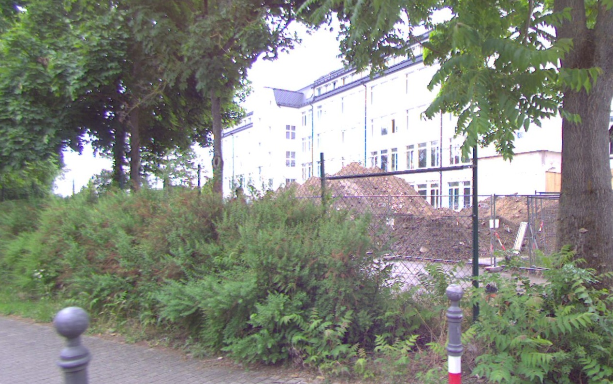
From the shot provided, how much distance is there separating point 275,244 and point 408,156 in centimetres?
4865

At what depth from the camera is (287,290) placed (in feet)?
15.7

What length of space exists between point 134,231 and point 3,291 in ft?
10.1

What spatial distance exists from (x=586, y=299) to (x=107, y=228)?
583cm

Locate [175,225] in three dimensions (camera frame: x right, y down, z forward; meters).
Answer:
(-1.62, 0.41, 6.13)

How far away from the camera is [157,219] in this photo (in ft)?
20.0

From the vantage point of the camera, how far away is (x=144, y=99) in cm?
944

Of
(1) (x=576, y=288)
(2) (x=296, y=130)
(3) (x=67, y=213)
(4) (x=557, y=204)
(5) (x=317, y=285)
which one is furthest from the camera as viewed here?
(2) (x=296, y=130)

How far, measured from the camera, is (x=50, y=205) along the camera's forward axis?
25.2 feet

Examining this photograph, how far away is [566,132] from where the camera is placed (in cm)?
413

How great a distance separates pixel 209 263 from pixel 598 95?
14.2ft

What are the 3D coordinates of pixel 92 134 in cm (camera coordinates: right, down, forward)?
(-538, -138, 1282)

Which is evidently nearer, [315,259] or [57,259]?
[315,259]

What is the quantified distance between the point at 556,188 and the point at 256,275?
302 cm

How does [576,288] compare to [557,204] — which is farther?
[557,204]

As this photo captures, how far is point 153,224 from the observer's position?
20.5 feet

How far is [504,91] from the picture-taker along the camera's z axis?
3430 mm

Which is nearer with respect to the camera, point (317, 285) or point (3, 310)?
point (317, 285)

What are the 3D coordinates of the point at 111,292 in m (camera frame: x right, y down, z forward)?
(-2.37, 1.19, 6.05)

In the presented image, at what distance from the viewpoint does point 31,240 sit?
7919 mm

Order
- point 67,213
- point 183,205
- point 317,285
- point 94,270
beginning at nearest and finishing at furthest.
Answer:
point 317,285 < point 183,205 < point 94,270 < point 67,213

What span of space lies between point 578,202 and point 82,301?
584cm

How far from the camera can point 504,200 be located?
69.0ft
